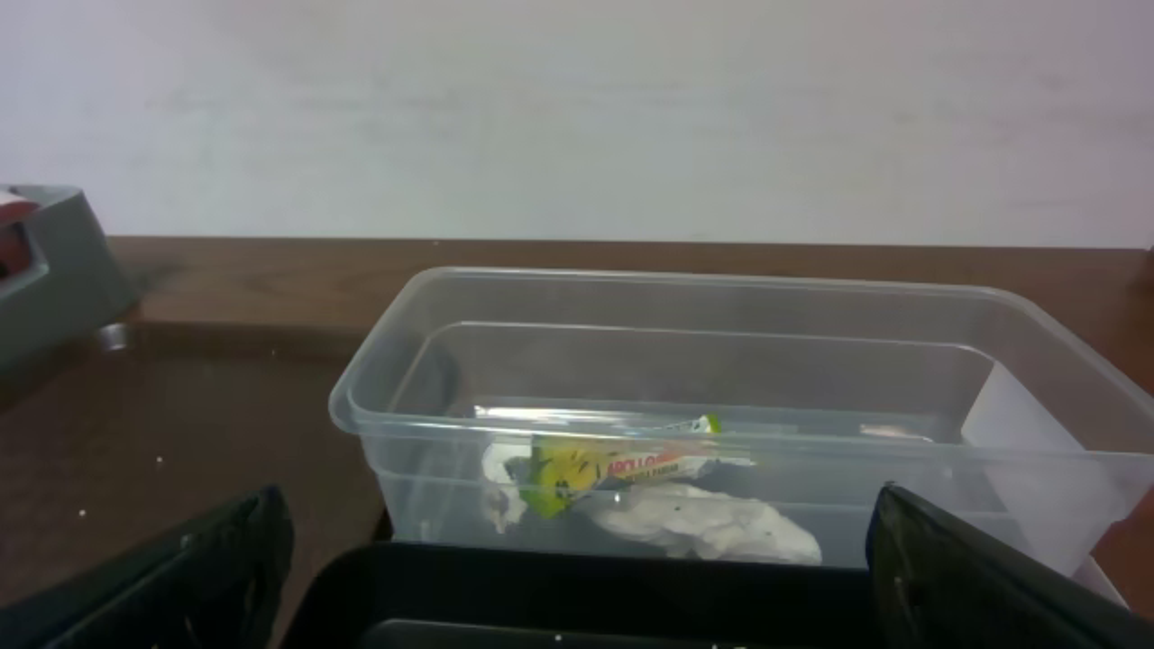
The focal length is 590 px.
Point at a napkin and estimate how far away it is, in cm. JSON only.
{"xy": [711, 529], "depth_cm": 24.4}
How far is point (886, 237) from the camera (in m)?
0.607
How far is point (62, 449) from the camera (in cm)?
34.7
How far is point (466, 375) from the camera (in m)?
0.360
